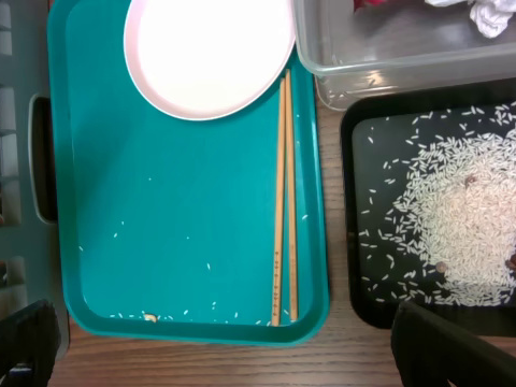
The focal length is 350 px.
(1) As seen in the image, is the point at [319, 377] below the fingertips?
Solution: Yes.
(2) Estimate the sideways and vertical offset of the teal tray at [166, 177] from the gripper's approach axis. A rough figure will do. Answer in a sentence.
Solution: The gripper should go 0.06 m to the left and 0.07 m down.
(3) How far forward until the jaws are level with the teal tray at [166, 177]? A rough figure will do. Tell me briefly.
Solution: The teal tray at [166, 177] is 0.28 m ahead.
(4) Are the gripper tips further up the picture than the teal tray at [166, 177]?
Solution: No.
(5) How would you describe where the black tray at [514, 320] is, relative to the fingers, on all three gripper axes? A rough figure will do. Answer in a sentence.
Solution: Head 0.23 m to the right, 0.13 m down and 0.14 m forward.
